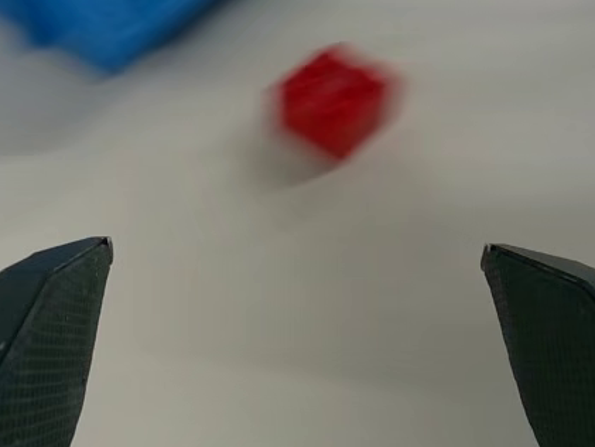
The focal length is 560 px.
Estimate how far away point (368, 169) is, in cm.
18.6
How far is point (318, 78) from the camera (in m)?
0.191
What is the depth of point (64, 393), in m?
0.077
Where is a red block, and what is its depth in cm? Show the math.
Pixel: (334, 101)
Edge pixels: (284, 78), (380, 126)
Apparent size = sqrt((380 - 284)**2 + (126 - 78)**2) = 107 px
True size ~ 3.7 cm
Distance = focal length * true size / apparent size = 560 * 3.7 / 107 = 19.4 cm
